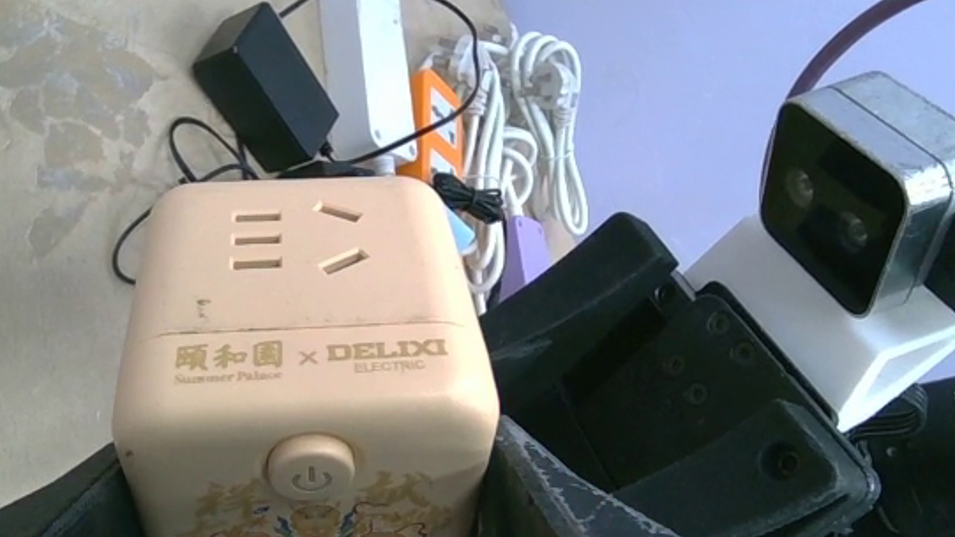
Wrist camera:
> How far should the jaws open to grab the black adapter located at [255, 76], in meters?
0.052
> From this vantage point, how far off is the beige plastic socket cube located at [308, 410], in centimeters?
10.4
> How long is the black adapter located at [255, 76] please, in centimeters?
7.8
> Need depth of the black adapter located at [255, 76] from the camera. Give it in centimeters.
36.5
